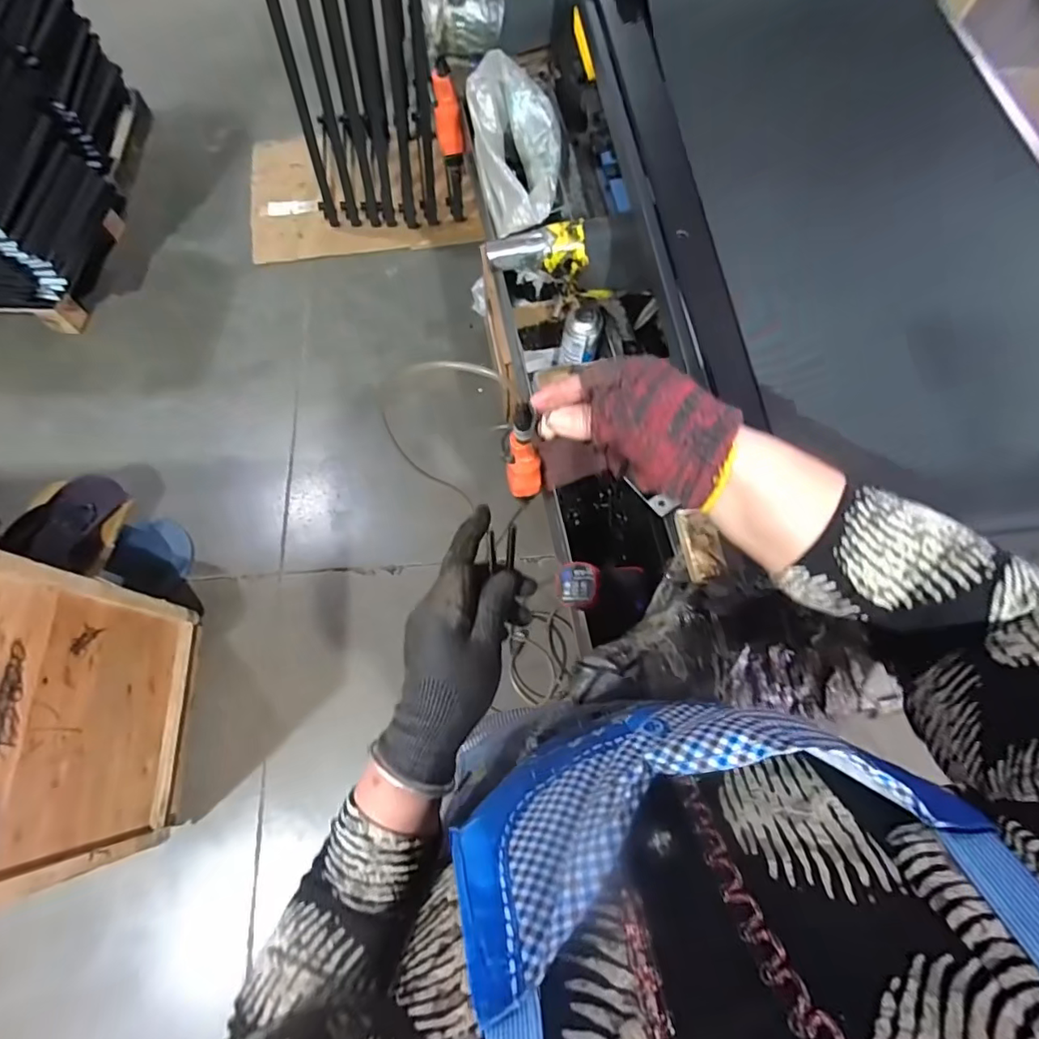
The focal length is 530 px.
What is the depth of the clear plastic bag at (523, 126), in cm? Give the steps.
Opposite edges: (499, 49), (525, 230)
Actual span ≈ 29.9 cm
Span in pixels = sqrt((525 - 499)^2 + (230 - 49)^2) = 183 px
Distance = focal length * actual span / span in pixels = 530 * 29.9 / 183 = 86.6 cm
